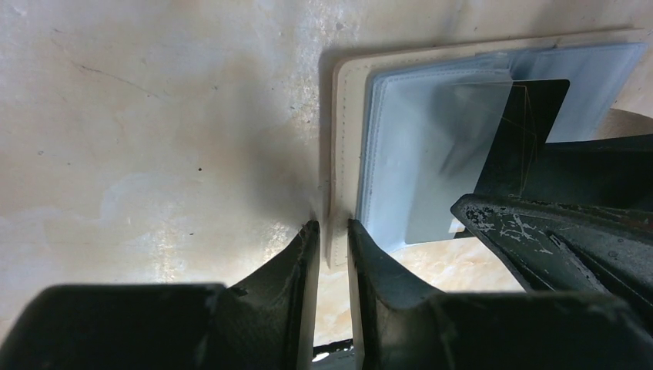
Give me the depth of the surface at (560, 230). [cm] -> 11.3cm.
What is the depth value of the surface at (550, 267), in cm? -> 12.2cm.
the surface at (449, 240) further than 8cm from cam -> Yes.
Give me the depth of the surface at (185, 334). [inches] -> 1.2in.
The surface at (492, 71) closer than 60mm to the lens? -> No.
